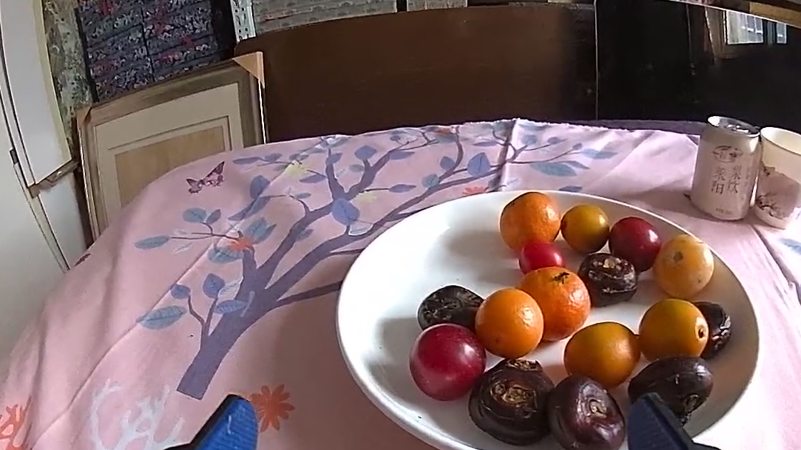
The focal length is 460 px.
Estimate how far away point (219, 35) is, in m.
1.065
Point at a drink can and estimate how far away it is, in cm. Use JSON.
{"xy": [727, 168], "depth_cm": 35.0}
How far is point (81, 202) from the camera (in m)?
1.132
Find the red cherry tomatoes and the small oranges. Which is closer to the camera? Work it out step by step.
Red cherry tomatoes: at (448, 360), depth ≈ 21.3 cm
Small oranges: at (555, 301), depth ≈ 24.3 cm
Depths: 21.3 < 24.3
Closer: red cherry tomatoes
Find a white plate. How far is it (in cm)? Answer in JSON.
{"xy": [374, 305], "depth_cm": 28.1}
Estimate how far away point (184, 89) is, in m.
1.014
